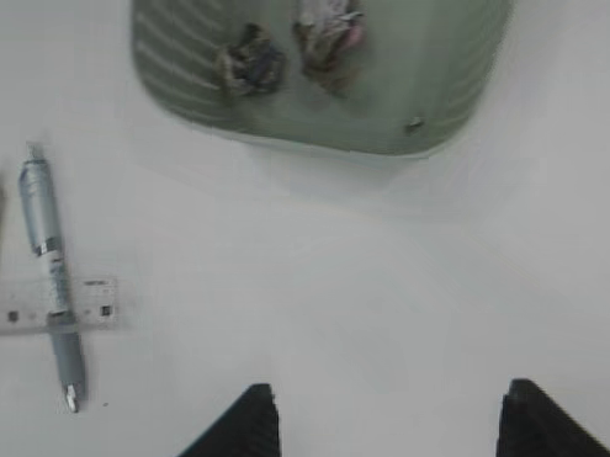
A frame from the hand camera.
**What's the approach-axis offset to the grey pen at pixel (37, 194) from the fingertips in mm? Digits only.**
225

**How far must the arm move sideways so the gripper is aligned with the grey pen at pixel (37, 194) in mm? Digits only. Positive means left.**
+186

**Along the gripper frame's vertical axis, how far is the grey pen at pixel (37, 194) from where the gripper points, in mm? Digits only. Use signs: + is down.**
+25

